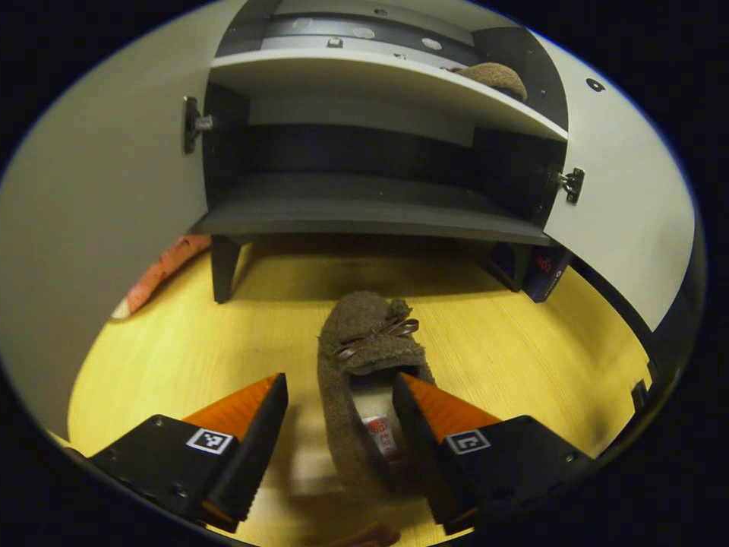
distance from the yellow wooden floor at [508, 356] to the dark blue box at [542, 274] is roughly 7 inches
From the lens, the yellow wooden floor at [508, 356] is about 10 inches away.
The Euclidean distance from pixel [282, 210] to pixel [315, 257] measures 6 inches.
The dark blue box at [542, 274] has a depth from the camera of 13 inches.
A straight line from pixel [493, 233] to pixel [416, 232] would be 4 inches long.
